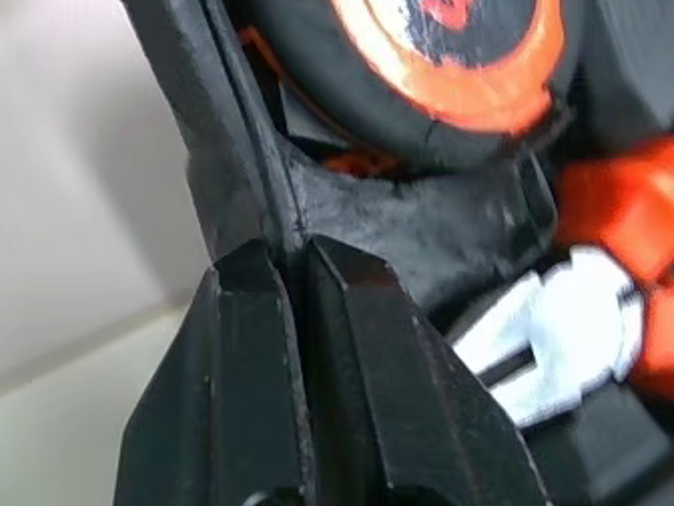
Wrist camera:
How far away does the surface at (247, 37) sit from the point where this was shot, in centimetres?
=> 9.9 cm
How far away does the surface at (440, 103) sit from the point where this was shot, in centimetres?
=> 10.7 cm
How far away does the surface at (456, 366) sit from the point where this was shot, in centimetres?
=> 7.4 cm
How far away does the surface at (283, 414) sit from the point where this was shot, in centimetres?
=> 6.6 cm
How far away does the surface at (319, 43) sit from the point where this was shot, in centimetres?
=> 9.9 cm
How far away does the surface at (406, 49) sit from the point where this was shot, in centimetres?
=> 10.6 cm
